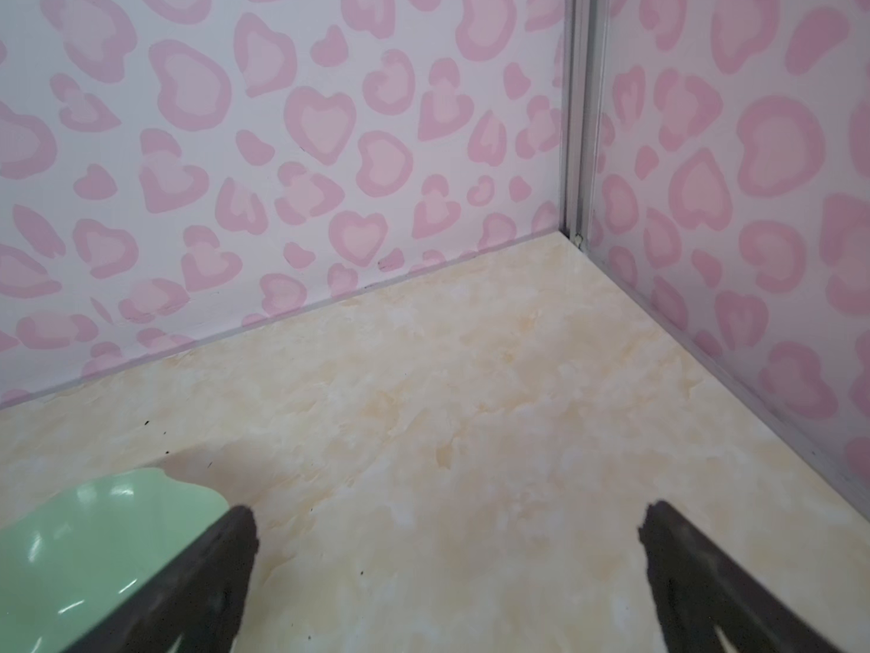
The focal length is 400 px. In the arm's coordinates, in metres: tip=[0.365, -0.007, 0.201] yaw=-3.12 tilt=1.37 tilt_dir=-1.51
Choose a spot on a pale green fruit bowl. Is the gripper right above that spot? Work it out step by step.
Pale green fruit bowl: at (39, 582)
Going straight down, the gripper lands: below the image
Offset right in the image ≈ -0.306 m
Offset up in the image ≈ 0.060 m
Image right, in the arm's axes = (cos(yaw), sin(yaw)) = (cos(-3.12), sin(-3.12)) = (-1.000, -0.022)
Image up, in the arm's axes = (-sin(yaw), cos(yaw)) = (0.022, -1.000)
Move = offset right * image right + offset up * image up = -0.306 * (-1.000, -0.022) + 0.060 * (0.022, -1.000) = (0.307, -0.053) m
Goal = tip + move = (0.365, -0.007) + (0.307, -0.053) = (0.672, -0.060) m
Distance to move = sqrt(0.307^2 + (-0.053)^2) = 0.312 m
Lined up (within 0.02 m)? 0.312 >= 0.02, so no
